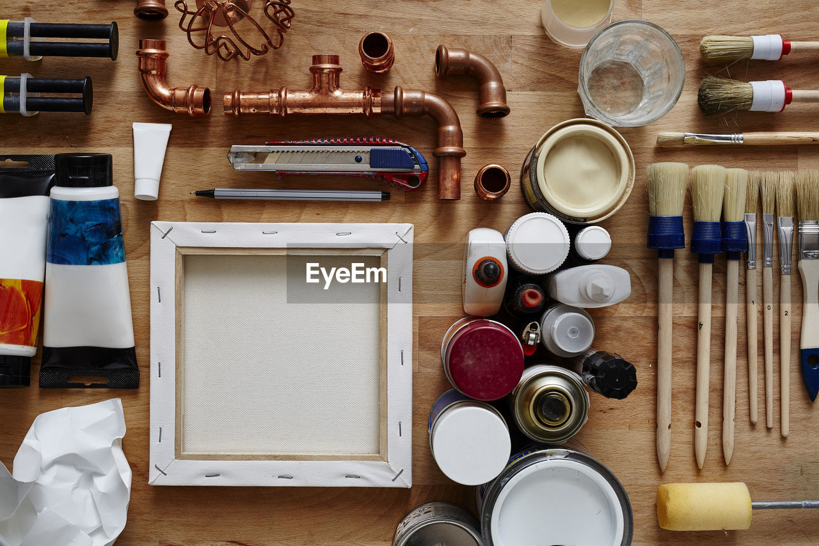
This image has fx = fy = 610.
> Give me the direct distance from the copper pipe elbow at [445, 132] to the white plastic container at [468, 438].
Somewhere around 22.4cm.
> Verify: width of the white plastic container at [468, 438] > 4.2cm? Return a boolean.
true
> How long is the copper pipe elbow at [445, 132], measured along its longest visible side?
Around 9.6cm long.
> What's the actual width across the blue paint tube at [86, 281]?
Approximately 6.1cm.
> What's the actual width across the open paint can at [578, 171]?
Probably around 7.7cm.
